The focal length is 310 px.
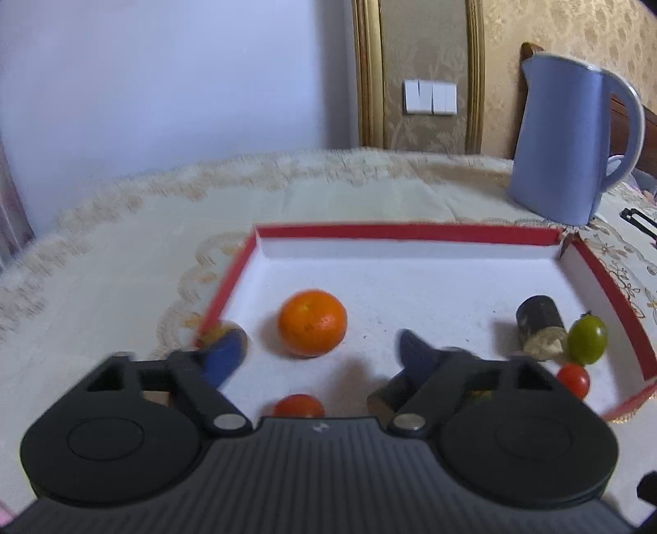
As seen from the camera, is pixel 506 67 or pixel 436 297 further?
pixel 506 67

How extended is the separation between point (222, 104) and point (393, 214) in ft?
2.11

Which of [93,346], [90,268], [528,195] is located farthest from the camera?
[528,195]

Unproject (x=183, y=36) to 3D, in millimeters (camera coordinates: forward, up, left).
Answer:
(600, 604, 374)

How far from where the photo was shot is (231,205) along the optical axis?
0.39 m

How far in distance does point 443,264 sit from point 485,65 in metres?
0.86

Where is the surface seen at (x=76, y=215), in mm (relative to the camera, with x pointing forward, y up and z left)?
(432, 85, 456)

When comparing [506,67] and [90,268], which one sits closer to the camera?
[90,268]

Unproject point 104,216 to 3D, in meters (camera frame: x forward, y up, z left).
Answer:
(0.407, 0.072, 0.356)

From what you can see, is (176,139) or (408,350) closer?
(408,350)

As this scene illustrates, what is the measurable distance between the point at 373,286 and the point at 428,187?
236 millimetres

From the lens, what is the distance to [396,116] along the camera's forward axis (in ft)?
2.44

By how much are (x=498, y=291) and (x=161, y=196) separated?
472mm

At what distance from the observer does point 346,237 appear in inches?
10.23

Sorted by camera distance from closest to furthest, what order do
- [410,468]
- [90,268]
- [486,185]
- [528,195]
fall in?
[410,468], [90,268], [528,195], [486,185]

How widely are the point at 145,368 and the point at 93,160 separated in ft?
3.16

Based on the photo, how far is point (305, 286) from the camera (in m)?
0.24

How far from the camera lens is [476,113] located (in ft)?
2.47

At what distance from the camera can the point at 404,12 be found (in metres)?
0.59

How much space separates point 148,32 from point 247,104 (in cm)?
38.7

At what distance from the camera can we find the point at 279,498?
0.130 feet

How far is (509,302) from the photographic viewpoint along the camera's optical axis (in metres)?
0.21

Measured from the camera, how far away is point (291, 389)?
0.17 metres
